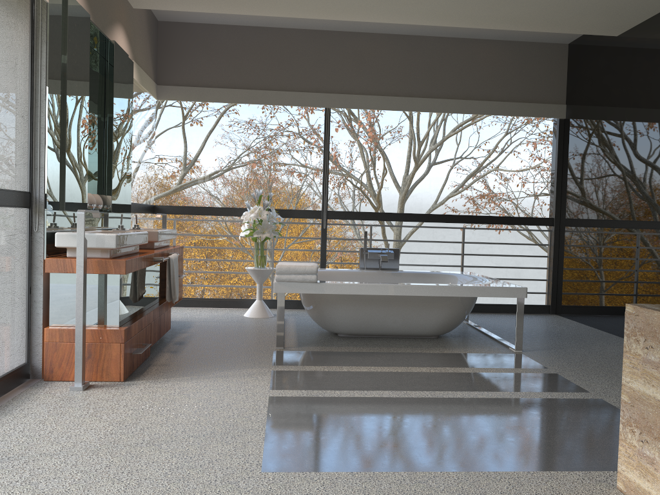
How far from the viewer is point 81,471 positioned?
7.04 feet

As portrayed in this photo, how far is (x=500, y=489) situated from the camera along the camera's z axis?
2104mm

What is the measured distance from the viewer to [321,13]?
5.00 metres

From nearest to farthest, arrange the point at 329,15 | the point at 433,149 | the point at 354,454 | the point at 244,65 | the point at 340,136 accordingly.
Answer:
the point at 354,454
the point at 329,15
the point at 244,65
the point at 340,136
the point at 433,149

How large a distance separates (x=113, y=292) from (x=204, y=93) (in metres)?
3.24

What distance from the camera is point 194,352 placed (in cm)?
408

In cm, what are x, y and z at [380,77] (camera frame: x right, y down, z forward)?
(54, -177, 615)

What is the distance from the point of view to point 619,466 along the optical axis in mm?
2127

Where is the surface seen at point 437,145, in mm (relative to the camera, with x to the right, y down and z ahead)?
(3556, -3177, 18827)

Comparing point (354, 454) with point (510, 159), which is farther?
point (510, 159)

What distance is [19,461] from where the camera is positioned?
221 cm

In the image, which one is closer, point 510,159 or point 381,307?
point 381,307

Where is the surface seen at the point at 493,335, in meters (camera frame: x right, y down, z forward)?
(1.42, 0.81, 4.97)

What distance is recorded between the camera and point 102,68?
14.5 feet

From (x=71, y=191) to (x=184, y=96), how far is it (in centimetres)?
266

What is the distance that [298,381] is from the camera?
3.44 meters

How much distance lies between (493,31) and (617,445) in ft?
15.2

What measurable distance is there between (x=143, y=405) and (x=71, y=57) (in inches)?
86.2

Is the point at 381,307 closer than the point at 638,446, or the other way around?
the point at 638,446

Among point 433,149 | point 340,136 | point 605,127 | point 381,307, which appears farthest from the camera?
point 433,149

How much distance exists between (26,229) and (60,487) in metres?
3.70

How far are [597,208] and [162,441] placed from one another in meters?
4.75

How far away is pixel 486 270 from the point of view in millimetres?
8051
